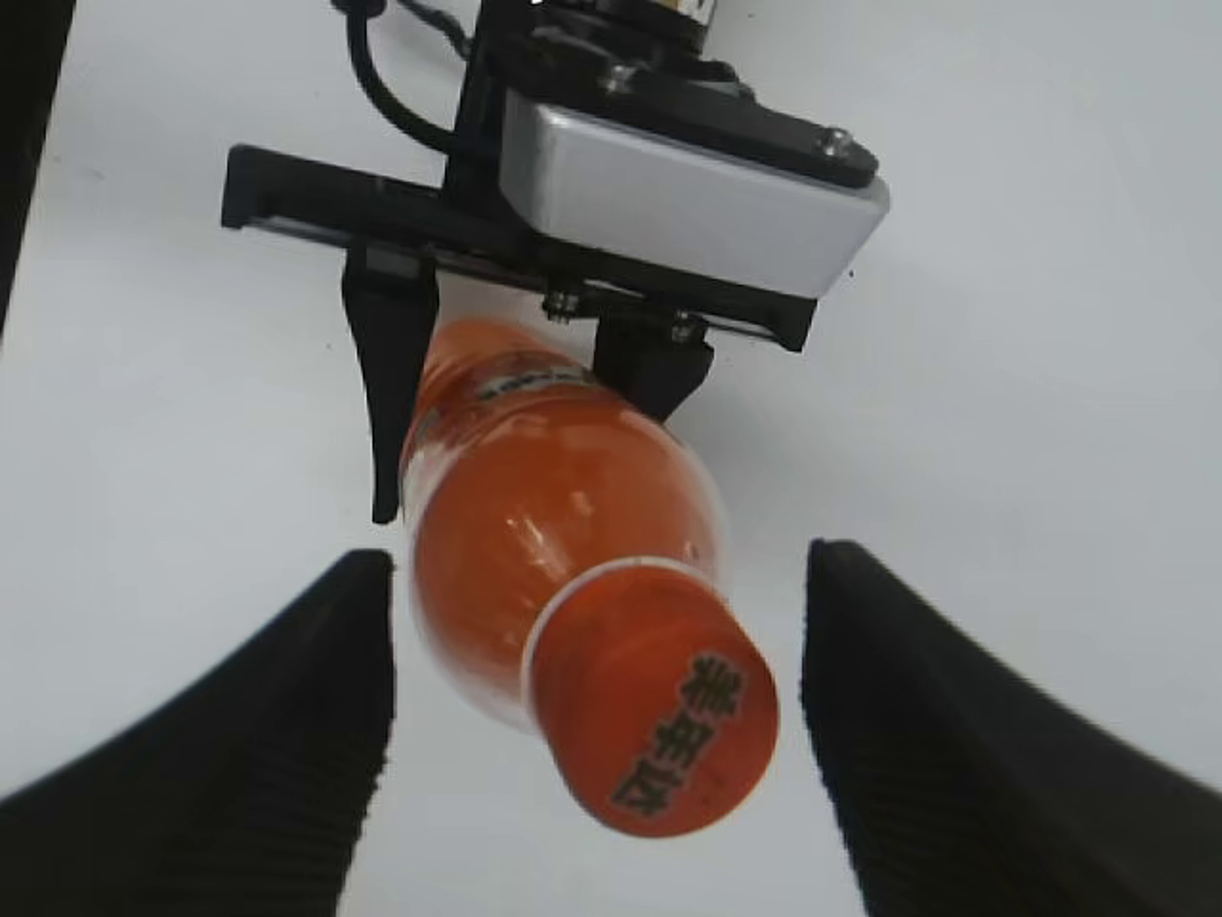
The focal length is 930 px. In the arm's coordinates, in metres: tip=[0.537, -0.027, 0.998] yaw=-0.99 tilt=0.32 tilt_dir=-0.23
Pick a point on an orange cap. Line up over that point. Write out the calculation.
Orange cap: pixel (661, 726)
Going straight down, the gripper lands at: (606, 619)
Error right in the picture ≈ 0.004 m
Error up in the picture ≈ -0.010 m
Picture right, in the arm's axes = (cos(yaw), sin(yaw)) = (cos(-0.99), sin(-0.99)) = (0.549, -0.836)
Picture up, in the arm's axes = (-sin(yaw), cos(yaw)) = (0.836, 0.549)
Move = error right × picture right + error up × picture up = 0.004 × (0.549, -0.836) + (-0.010) × (0.836, 0.549) = (-0.006, -0.009) m
Goal = tip + move = (0.537, -0.027) + (-0.006, -0.009) = (0.531, -0.036) m
Distance to move = √((-0.006)² + (-0.009)²) = 0.011 m
Lined up to begin with (within 0.02 m)? 0.011 < 0.02, so yes
